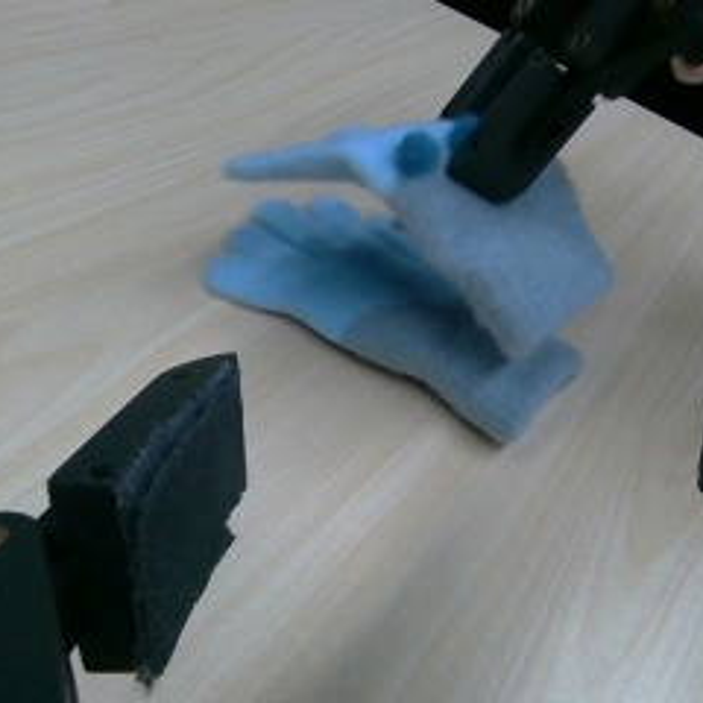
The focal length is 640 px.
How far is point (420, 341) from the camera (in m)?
0.205
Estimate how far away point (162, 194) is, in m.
0.251
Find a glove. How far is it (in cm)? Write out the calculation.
Location: (317, 265)
Edge pixels: (244, 226), (558, 391)
Size in pixels = √((558 − 244)² + (391 − 226)²) = 355 px
Physical size ≈ 13.2 cm
Depth = focal length × physical size / size in pixels = 640 × 13.2 / 355 = 23.8 cm
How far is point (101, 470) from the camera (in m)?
0.067
